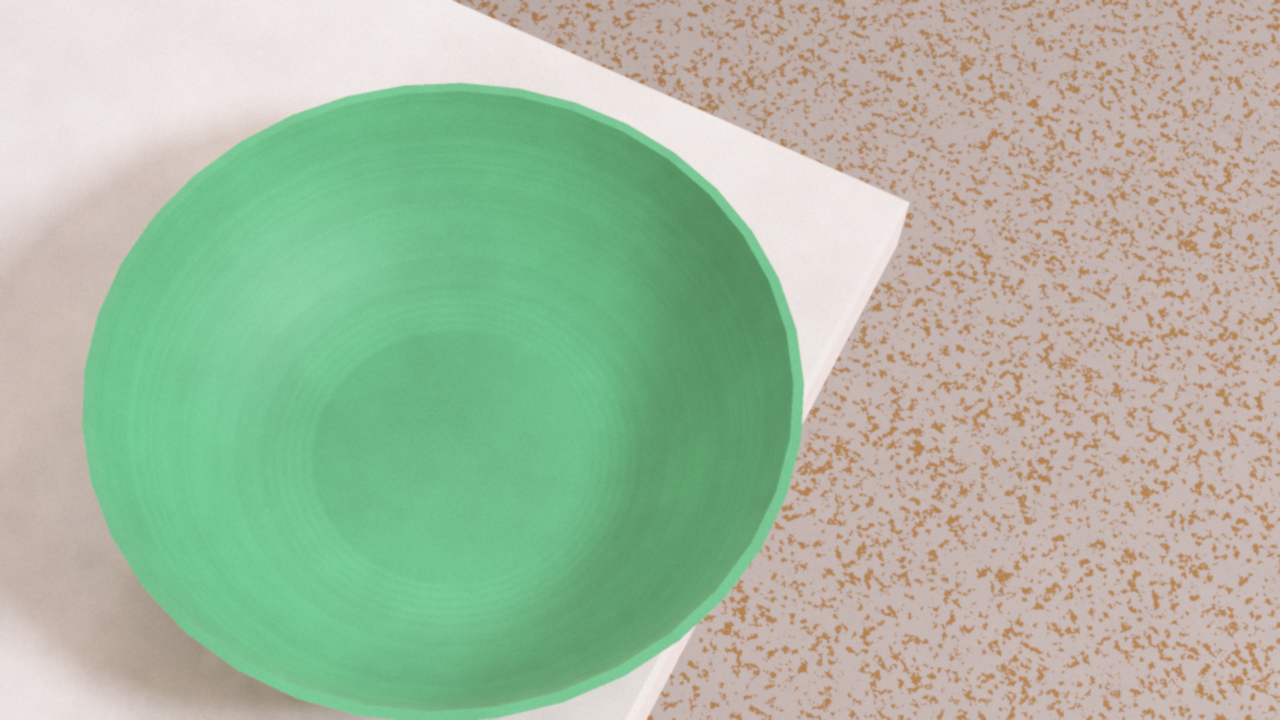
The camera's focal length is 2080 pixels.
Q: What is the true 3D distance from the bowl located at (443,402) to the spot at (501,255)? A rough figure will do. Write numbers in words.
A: two inches
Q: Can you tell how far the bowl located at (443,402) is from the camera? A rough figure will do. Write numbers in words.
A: twenty-four inches
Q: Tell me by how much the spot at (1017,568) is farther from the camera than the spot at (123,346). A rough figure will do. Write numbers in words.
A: thirty-eight inches
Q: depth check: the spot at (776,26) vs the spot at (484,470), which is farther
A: the spot at (776,26)
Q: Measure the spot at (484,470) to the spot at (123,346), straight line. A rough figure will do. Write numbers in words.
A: four inches
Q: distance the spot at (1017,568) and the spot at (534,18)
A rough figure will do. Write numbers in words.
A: twenty-four inches
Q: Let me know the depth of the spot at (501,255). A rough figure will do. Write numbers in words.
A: twenty-five inches
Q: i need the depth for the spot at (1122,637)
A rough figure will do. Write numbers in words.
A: sixty inches
